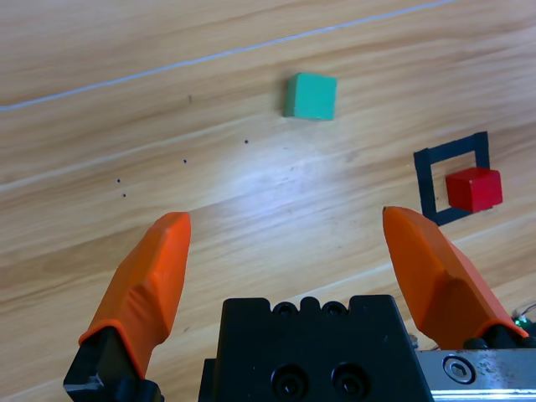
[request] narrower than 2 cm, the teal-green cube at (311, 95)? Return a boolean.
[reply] false
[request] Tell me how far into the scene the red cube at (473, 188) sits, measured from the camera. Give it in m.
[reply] 0.369
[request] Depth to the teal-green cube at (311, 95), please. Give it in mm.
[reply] 311
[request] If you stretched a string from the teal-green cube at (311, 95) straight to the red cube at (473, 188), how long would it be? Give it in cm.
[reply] 21.7
